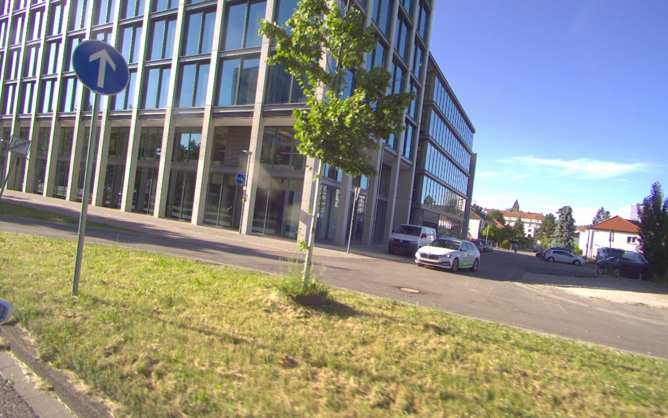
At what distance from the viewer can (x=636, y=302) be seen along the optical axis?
37.4 feet

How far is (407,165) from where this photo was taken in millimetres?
30794

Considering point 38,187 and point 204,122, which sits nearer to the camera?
point 204,122

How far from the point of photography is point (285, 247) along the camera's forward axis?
1624 cm

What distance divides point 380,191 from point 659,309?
2151 cm

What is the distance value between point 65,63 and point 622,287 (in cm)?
2044

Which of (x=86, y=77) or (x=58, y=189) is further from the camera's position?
(x=58, y=189)

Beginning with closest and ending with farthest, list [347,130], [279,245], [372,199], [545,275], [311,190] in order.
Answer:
1. [347,130]
2. [279,245]
3. [311,190]
4. [545,275]
5. [372,199]

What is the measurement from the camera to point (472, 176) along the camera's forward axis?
5746 cm

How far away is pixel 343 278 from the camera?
8923 millimetres

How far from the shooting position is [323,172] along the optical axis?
17.7 ft

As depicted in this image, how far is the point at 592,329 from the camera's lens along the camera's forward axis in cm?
670

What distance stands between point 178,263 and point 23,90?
40.4 metres

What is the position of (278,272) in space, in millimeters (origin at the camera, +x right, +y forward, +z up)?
(-1400, 8388, -1271)

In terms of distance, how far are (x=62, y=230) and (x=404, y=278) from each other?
1161 cm

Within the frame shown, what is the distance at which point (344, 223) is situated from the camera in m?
21.7

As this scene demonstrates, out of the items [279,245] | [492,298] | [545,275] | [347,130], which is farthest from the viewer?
[545,275]

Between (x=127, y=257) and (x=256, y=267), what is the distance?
291cm

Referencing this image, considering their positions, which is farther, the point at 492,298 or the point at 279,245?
the point at 279,245

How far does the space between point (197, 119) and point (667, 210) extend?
31.7 metres

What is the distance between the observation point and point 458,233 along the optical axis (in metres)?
52.8

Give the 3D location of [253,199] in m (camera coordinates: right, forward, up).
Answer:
(-4.88, 20.45, 1.08)

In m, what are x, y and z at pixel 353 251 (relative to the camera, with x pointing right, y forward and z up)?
(0.99, 18.91, -1.76)
